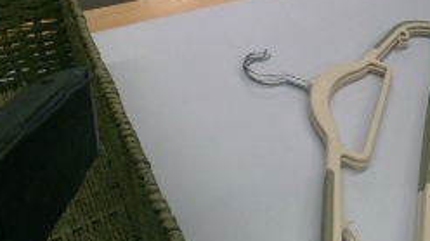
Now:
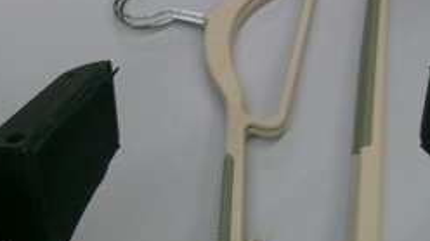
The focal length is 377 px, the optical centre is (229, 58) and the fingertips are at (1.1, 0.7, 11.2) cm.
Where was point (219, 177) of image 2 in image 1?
[321, 187]
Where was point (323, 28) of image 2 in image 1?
[396, 106]
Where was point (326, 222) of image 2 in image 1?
[399, 231]
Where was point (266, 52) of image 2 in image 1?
[353, 113]
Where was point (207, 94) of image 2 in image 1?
[310, 134]
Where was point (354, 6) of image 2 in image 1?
[420, 95]
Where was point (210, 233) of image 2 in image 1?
[315, 218]
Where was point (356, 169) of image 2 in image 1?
[421, 199]
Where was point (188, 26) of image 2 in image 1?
[296, 88]
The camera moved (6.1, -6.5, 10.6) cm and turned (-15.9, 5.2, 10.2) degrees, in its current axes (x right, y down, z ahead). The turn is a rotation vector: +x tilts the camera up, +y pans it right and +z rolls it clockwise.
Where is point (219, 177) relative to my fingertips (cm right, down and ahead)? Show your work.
In image 1: (321, 187)
Lens distortion: small
Corrected for the turn = (321, 187) rotated by (15.9, -5.2, -10.2) degrees = (293, 63)
Parallax in y = 63 - 177 = -114 px
Pixels from centre = 63 - 58 = 5 px
Depth = (focal length × move down - pixels from centre × move ahead) / parallax = (377 × (-6.5) - 5 × 10.6) / (-114) = (-2450.5 - 53) / (-114) = -2503.5 / (-114) = 22.0 cm
Right of the camera = (x - centre x) × depth / focal length = (219 - 229) × 22.0 / 377 = -0.6 cm
Down from the camera = (y - centre y) × depth / focal length = (177 - 58) × 22.0 / 377 = 6.9 cm
From the fingertips = (right, down, depth) - fingertips = (-0.6, 6.9, 22.0) - (1.1, 0.7, 11.2) = (-1.7, 6.2, 10.8) cm
Is that point where the fingertips would close? no
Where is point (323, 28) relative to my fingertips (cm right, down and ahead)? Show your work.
In image 1: (396, 106)
Lens distortion: small
Corrected for the turn = (396, 106) rotated by (15.9, -5.2, -10.2) degrees = (355, -26)
Parallax in y = -26 - 28 = -54 px
Pixels from centre = -26 - 58 = -84 px
Depth = (focal length × move down - pixels from centre × move ahead) / parallax = (377 × (-6.5) - (-84) × 10.6) / (-54) = (-2450.5 - (-890.4)) / (-54) = -1560.1 / (-54) = 28.9 cm
Right of the camera = (x - centre x) × depth / focal length = (323 - 229) × 28.9 / 377 = 7.2 cm
Down from the camera = (y - centre y) × depth / focal length = (28 - 58) × 28.9 / 377 = -2.3 cm
From the fingertips = (right, down, depth) - fingertips = (7.2, -2.3, 28.9) - (1.1, 0.7, 11.2) = (6.1, -3.0, 17.7) cm
Is that point where the fingertips would close? no
